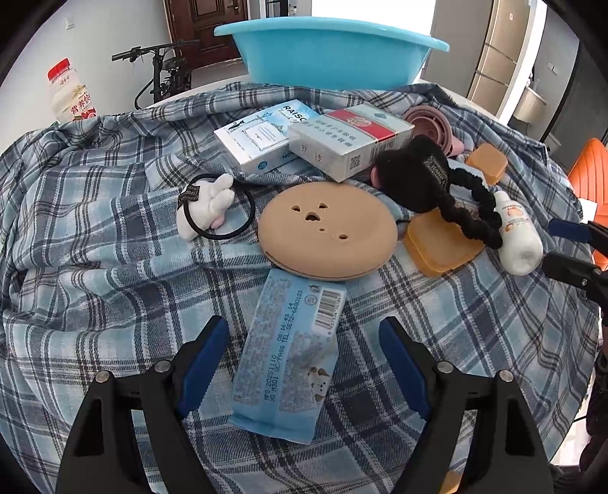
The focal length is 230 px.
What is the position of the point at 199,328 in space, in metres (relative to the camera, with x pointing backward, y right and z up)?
(-0.122, -0.061, -0.042)

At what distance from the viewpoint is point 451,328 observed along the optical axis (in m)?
0.122

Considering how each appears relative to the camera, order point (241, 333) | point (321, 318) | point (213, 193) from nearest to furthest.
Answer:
point (321, 318)
point (241, 333)
point (213, 193)

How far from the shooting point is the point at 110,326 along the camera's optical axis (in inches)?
4.31

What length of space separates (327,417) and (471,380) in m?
0.073

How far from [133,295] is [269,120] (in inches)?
6.77

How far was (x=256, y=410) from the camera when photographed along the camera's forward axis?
0.279 feet

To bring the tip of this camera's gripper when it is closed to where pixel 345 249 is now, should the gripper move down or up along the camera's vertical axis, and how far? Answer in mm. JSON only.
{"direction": "up", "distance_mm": 38}

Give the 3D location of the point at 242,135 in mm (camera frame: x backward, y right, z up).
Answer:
(-165, -50, 97)

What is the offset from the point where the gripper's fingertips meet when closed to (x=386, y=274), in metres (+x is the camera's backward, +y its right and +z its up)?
(-0.009, 0.052, 0.024)

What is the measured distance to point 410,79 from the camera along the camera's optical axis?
0.188 metres

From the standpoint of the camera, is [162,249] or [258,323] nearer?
[258,323]

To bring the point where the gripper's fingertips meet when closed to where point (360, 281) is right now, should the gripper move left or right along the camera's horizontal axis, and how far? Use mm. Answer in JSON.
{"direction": "right", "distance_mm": 34}

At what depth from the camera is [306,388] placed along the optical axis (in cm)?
9.0

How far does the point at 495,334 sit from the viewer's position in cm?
11.6

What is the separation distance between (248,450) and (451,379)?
0.096 meters

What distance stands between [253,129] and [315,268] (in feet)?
0.433

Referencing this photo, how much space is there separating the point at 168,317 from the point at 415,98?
30.2 centimetres

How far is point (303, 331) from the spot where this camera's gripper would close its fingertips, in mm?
33

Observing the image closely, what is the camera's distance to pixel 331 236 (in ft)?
0.398

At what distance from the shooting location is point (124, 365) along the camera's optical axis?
9.6 centimetres

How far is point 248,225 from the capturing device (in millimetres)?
150

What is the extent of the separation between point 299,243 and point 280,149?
0.089 metres

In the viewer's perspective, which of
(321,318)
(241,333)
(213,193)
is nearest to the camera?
(321,318)

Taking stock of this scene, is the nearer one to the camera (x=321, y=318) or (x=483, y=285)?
(x=321, y=318)

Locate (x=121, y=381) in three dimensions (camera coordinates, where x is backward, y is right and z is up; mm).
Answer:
(-58, -69, -47)
